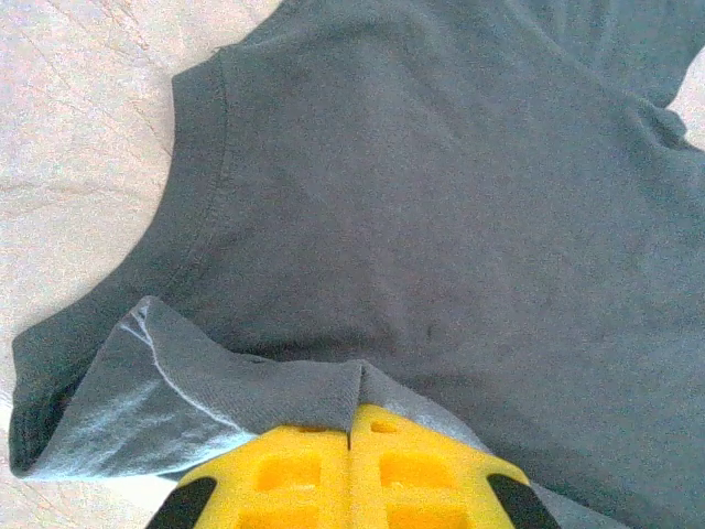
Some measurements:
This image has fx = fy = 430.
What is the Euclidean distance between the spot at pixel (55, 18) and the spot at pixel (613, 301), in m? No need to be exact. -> around 0.38m
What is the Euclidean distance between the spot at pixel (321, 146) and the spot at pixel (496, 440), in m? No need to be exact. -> around 0.22m
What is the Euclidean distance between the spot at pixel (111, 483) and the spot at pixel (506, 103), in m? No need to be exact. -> around 0.32m
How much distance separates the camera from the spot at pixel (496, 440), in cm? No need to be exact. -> around 29cm
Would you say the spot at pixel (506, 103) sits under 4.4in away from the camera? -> no
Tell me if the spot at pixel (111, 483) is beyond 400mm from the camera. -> no
